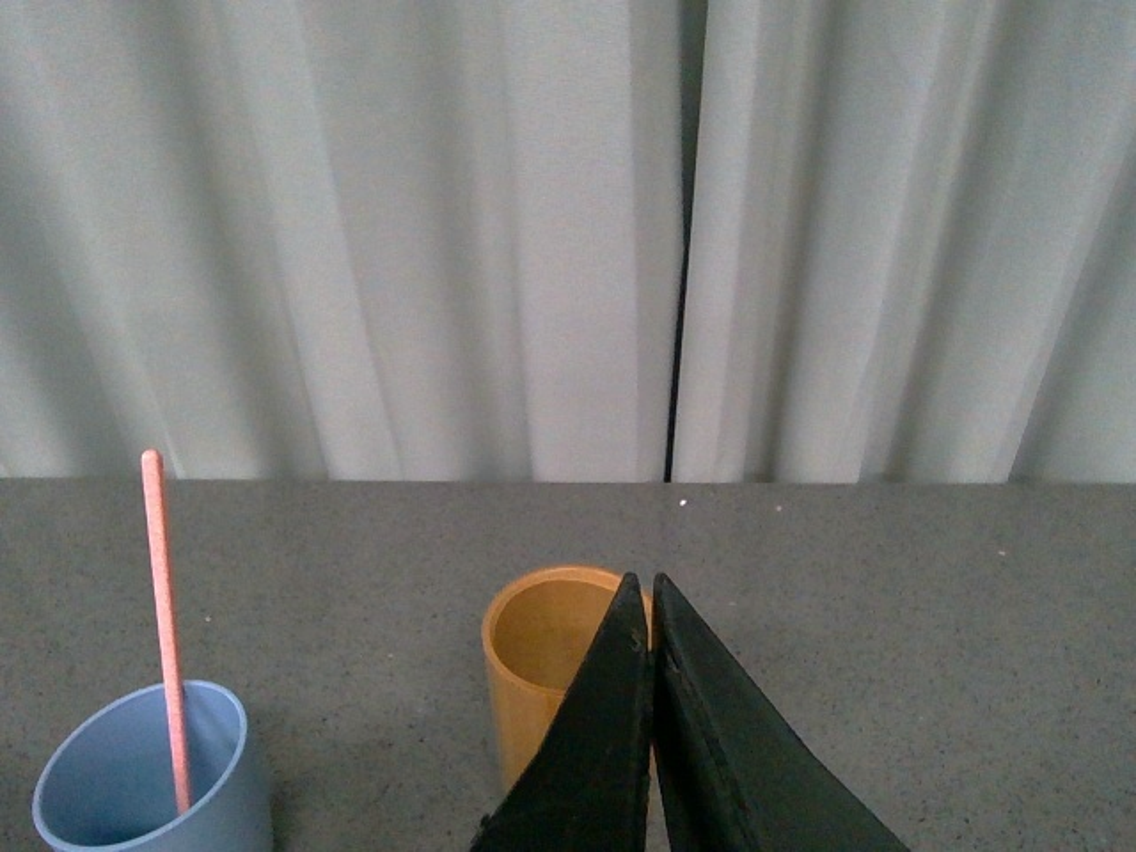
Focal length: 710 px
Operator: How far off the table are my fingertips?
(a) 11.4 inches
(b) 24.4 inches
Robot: a
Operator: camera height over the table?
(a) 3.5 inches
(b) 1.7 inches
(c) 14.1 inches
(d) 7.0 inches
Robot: c
